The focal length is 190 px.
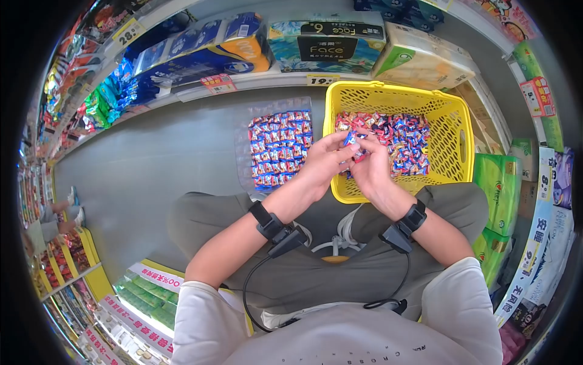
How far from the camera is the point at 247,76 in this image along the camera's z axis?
1.665 feet

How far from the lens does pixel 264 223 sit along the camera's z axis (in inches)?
10.81

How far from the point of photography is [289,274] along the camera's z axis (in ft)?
1.26

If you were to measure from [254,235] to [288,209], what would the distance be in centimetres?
6.8

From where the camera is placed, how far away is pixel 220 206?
0.34 metres

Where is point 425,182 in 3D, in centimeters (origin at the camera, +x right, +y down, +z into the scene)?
(42.4, -2.5, 54.0)

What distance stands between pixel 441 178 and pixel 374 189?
42.7cm

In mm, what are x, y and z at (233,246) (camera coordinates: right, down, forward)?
(-102, 85, 259)

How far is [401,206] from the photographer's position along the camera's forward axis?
0.29 metres

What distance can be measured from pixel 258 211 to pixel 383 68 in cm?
48.7

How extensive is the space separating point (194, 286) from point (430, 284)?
1.389ft

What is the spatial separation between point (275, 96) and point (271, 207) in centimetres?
50.6

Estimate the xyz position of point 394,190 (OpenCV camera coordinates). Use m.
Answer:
(0.159, 0.000, 0.294)

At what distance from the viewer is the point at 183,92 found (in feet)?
1.75

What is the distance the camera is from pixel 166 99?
54.6 centimetres

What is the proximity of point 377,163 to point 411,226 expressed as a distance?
127 mm

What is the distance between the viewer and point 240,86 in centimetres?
53.5

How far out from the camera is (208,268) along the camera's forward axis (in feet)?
0.81

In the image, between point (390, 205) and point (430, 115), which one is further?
point (430, 115)
